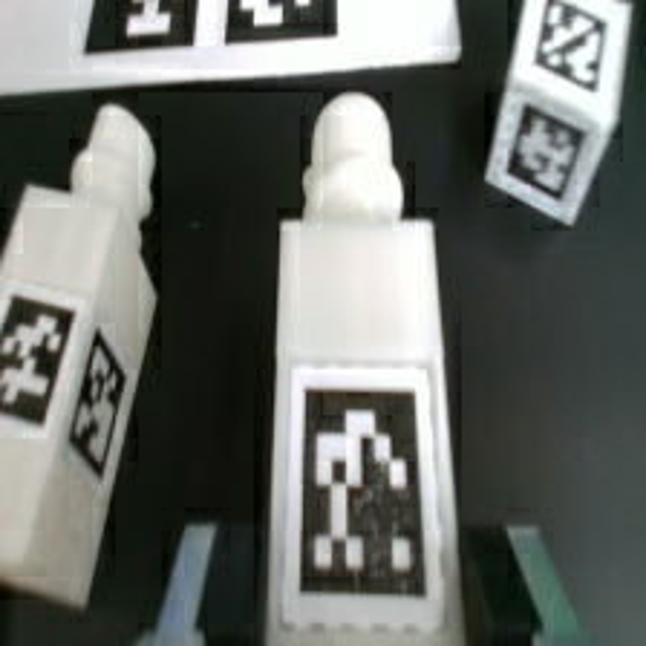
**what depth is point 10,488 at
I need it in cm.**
11.2

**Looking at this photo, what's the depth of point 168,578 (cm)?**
13.4

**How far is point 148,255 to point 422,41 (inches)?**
4.7

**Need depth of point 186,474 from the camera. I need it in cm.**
14.2

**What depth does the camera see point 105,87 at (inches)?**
7.4

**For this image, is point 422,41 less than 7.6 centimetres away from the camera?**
no

